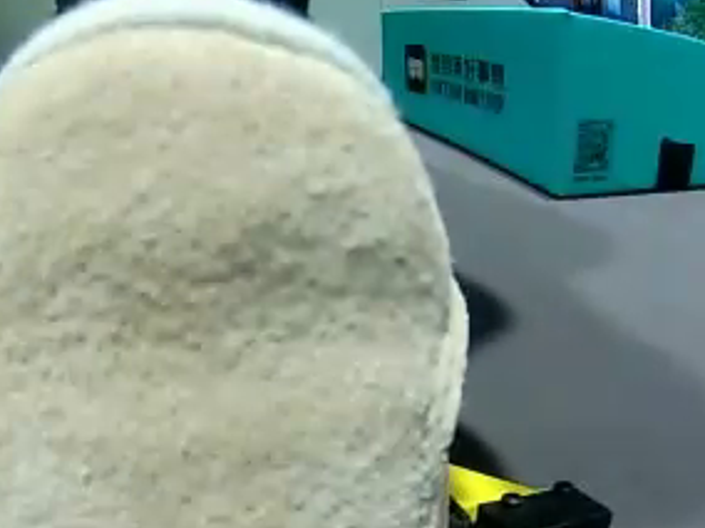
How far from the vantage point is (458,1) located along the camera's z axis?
8.447 ft

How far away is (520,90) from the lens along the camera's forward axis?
1.319ft

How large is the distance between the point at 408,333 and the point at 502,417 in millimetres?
128

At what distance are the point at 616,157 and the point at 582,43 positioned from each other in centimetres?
9.7

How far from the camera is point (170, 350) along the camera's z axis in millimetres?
51

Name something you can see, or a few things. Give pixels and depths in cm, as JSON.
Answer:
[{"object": "teal shoebox", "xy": [537, 107], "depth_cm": 38.4}, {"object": "shoe", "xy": [187, 328], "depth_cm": 5.1}]

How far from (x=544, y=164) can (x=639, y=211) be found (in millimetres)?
85

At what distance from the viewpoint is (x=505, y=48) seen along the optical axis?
406mm

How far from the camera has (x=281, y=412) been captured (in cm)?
5.4

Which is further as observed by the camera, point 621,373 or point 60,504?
point 621,373

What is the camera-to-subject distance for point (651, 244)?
0.314m

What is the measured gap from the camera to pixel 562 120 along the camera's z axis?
0.362m

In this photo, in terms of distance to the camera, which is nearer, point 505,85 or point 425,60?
point 505,85

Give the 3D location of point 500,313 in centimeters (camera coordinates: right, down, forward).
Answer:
(6.9, 2.2, 23.5)

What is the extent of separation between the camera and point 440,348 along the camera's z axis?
0.064 meters

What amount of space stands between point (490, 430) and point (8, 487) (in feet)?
0.492

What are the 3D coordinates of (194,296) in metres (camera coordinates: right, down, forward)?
(-0.016, 0.003, 0.051)

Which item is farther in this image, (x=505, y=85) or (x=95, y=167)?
(x=505, y=85)
